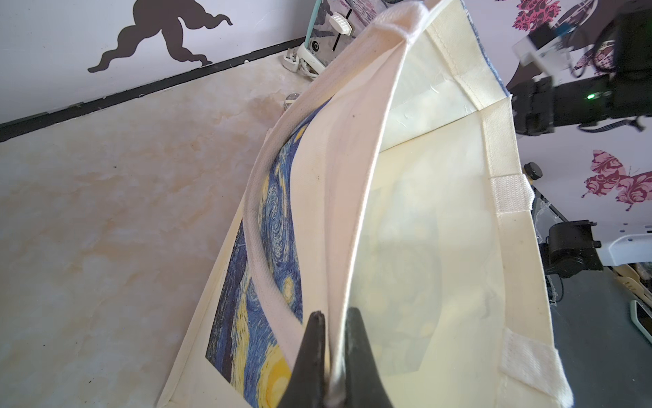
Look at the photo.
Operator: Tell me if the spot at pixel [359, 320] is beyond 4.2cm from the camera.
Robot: Yes
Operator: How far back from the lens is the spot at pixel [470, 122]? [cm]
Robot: 24.2cm
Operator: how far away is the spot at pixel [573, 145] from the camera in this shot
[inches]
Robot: 23.4in
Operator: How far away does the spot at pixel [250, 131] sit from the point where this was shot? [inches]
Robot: 16.7in
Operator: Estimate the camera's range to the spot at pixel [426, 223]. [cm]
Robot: 25.6cm
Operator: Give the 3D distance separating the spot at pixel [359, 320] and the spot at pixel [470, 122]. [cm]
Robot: 24.5cm
